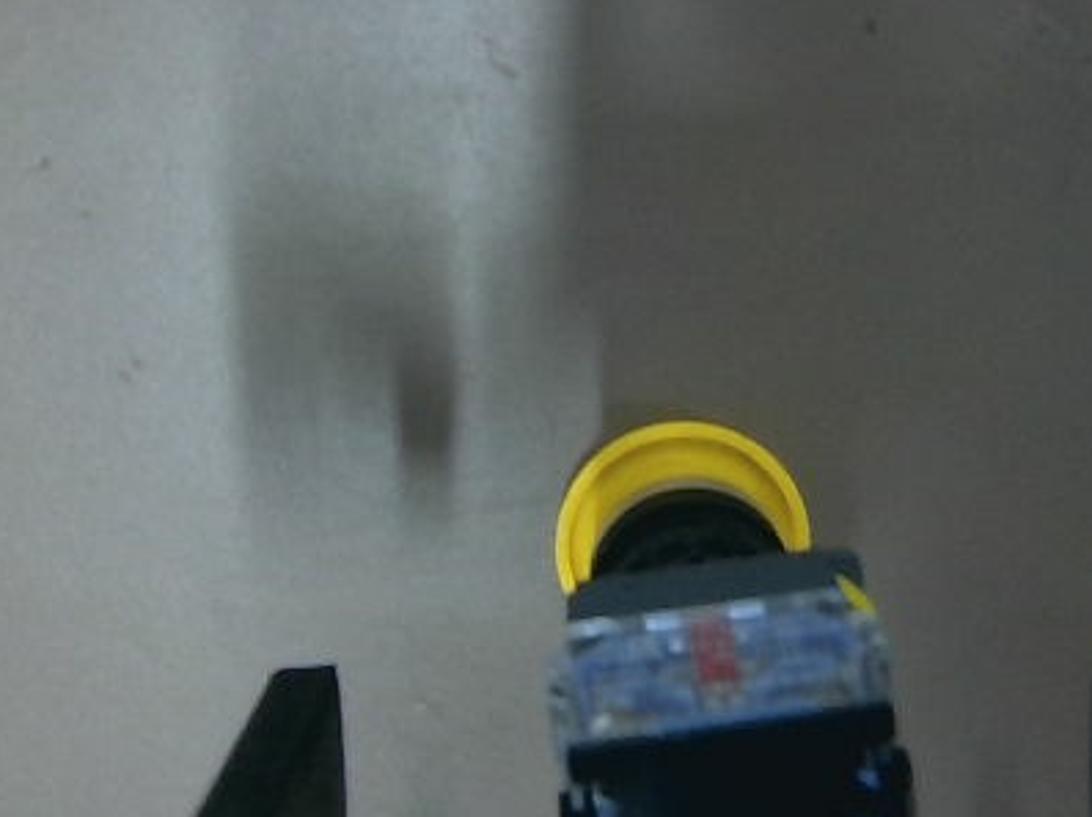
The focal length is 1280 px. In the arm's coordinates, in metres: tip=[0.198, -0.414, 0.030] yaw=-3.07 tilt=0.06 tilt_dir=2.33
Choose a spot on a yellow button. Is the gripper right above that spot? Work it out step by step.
Yellow button: at (702, 625)
Where the gripper would land: (709, 690)
Gap right in the image ≈ -0.003 m
Gap up in the image ≈ 0.020 m
Image right, in the arm's axes = (cos(yaw), sin(yaw)) = (cos(-3.07), sin(-3.07)) = (-0.997, -0.072)
Image up, in the arm's axes = (-sin(yaw), cos(yaw)) = (0.072, -0.997)
Move = gap right · image right + gap up · image up = -0.003 · (-0.997, -0.072) + 0.020 · (0.072, -0.997) = (0.004, -0.020) m
Target = tip + move = (0.198, -0.414) + (0.004, -0.020) = (0.202, -0.434) m
Distance to move = √(0.004² + (-0.020)²) = 0.02040 m
Lined up (within 0.02 m)? 0.02040 ≥ 0.02, so no
